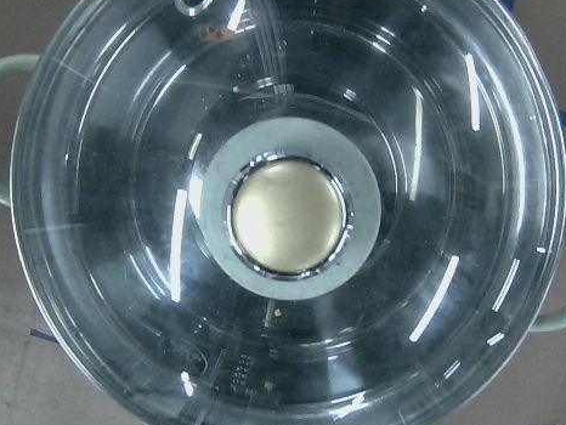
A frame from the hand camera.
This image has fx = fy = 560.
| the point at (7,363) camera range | 40 cm |
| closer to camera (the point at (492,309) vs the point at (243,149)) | The point at (243,149) |
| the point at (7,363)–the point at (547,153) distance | 37 cm |
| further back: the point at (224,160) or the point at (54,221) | The point at (54,221) |
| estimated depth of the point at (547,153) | 24 cm |
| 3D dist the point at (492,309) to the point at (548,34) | 21 cm |
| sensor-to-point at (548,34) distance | 37 cm |
